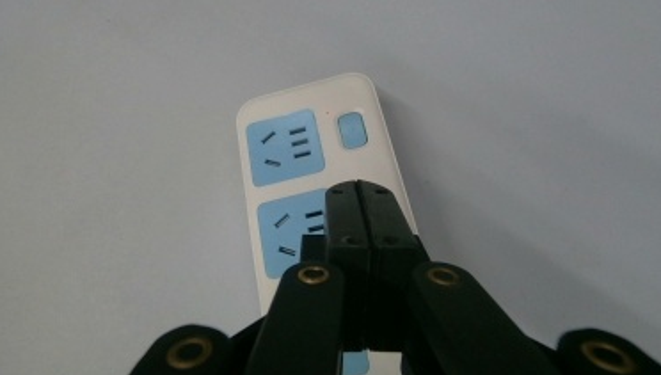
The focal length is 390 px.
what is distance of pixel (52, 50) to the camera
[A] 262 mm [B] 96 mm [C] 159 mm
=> A
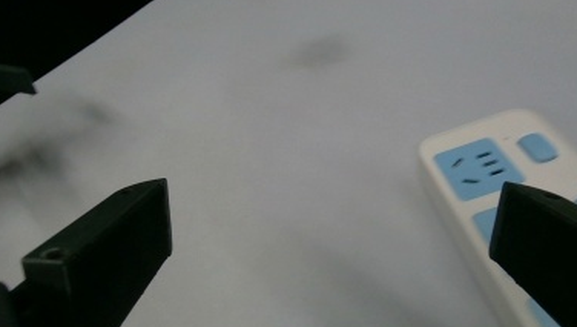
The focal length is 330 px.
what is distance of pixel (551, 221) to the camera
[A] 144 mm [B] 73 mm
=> B
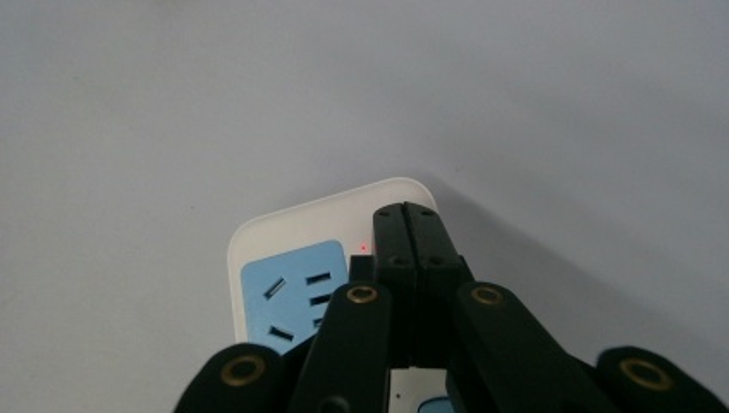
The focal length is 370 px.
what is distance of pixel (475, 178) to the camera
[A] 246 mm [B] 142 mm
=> B
